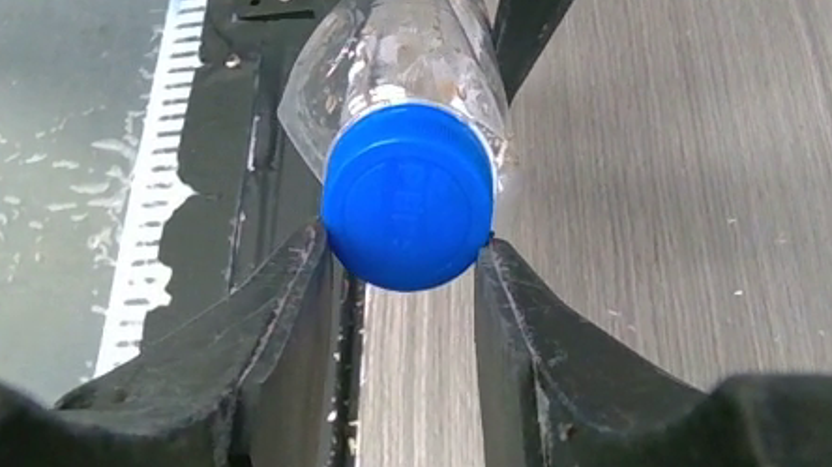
Could you tell me whether the blue cap at 405,207 would fit into a gap 6 cm wide? Write 1 for yes and 0 for no.
Answer: 1
Report the depth value at the bottle at 394,104. Give it in cm. No need to be exact. Answer in a sentence.
Answer: Relative to the camera, the bottle at 394,104 sits at a depth of 15 cm.
From this vantage point, how far off is the blue cap at 405,207? Give it in cm. No need to be exact. Answer in a sentence.
Answer: The distance between the camera and the blue cap at 405,207 comes out to 14 cm.
